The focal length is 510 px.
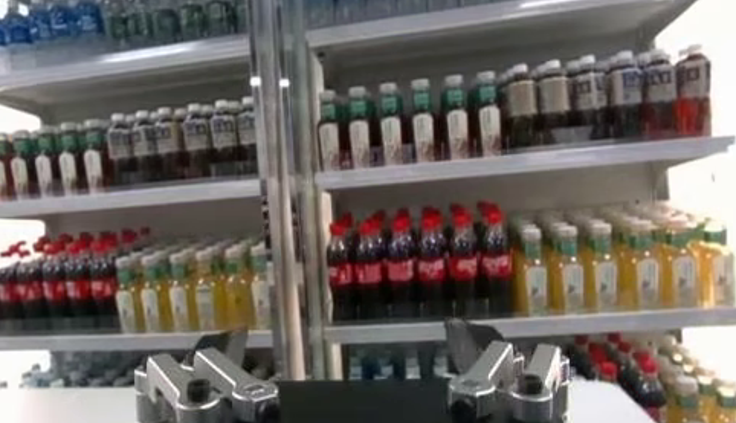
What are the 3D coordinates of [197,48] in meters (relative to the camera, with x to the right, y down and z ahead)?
(-0.413, -0.394, 1.206)

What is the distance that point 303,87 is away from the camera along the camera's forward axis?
3.786 feet

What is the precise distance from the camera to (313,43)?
1.151 meters

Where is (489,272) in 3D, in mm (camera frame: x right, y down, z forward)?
(265, 135, 1131)

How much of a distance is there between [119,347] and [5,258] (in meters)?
0.446

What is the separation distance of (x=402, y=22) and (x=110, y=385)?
3.962ft

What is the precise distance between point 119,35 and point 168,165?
0.368 metres

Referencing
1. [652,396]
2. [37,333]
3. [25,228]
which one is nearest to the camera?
[652,396]

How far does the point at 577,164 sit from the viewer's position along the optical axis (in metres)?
1.110

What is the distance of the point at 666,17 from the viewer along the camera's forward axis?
4.144ft

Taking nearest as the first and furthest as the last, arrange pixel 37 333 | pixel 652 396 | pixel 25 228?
pixel 652 396
pixel 37 333
pixel 25 228

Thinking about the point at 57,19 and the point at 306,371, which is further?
the point at 57,19

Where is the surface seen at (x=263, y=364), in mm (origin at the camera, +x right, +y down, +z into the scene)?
(-288, 418, 1360)

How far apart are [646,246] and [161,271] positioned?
3.665ft

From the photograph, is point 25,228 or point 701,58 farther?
point 25,228

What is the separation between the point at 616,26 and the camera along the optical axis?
4.293ft

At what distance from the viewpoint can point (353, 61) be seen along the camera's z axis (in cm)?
135.1

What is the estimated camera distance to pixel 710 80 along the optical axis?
110.6 centimetres

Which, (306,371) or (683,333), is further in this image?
(683,333)

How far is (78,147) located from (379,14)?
2.736 feet

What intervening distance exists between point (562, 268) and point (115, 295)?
3.505ft

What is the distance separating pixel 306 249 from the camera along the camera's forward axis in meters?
1.146

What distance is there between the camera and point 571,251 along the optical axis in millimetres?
1110
